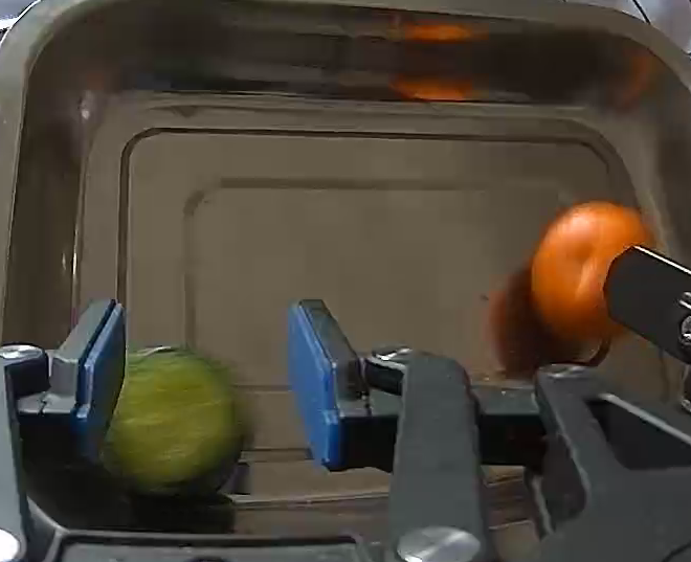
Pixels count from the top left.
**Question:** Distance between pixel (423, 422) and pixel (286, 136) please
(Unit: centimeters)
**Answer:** 17.5 centimeters

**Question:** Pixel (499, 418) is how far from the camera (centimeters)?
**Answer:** 10.0 centimeters

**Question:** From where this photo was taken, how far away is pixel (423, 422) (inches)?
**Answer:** 3.5 inches

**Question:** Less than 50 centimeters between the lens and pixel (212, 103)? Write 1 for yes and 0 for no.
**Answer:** 1

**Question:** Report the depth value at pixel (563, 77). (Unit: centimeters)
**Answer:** 27.5 centimeters

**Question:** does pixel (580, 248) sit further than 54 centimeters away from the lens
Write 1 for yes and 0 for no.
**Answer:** 0

